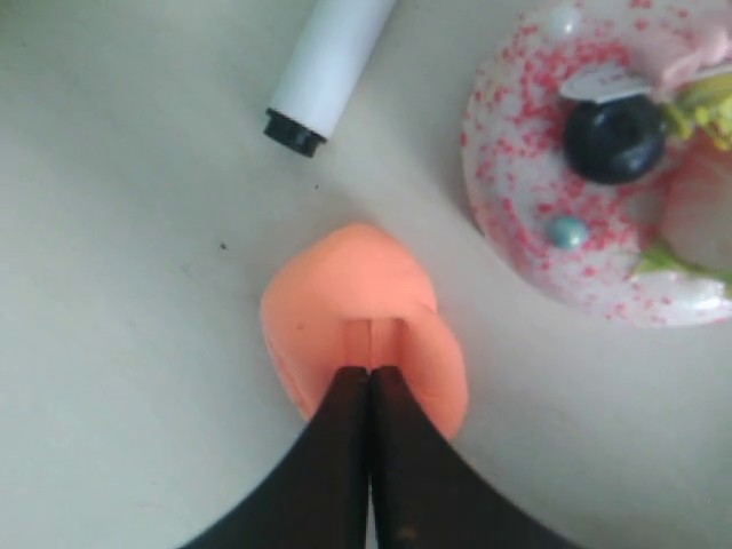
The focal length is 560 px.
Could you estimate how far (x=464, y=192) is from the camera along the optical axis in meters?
0.13

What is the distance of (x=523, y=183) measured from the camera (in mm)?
97

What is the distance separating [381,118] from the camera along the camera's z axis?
0.437ft

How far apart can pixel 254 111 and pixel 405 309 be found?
60mm

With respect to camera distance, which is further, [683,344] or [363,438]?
[683,344]

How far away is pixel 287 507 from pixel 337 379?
0.04 m

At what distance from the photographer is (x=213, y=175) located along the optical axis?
0.455ft

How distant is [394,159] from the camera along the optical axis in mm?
134

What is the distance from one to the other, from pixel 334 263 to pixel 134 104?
6.5 centimetres

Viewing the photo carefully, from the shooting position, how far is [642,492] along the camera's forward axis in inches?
5.32

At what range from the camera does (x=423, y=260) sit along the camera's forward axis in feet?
0.44

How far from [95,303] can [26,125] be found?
4.8cm

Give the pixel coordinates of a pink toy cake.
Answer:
[606, 159]

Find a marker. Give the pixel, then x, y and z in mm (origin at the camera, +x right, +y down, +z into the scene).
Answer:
[325, 68], at (-8, -40, 121)

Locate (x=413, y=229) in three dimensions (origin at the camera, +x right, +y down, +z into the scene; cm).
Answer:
(1.2, -0.5, 13.5)

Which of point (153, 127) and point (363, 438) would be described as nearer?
point (363, 438)

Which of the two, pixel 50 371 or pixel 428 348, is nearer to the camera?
pixel 428 348

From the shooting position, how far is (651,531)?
0.14 meters

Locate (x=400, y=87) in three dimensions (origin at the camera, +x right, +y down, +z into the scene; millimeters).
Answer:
(9, -38, 132)
